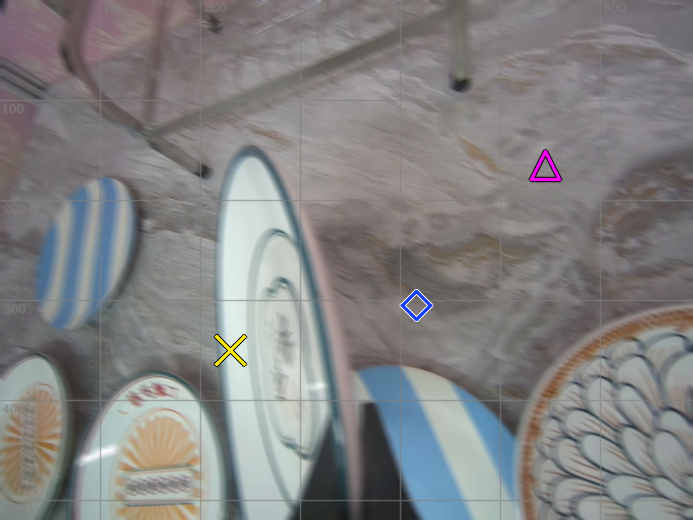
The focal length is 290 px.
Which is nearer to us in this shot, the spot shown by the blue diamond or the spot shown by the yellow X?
The spot shown by the yellow X.
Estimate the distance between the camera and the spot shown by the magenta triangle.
Around 23.1 cm.
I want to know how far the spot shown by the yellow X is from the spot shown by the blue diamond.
Around 14.9 cm.
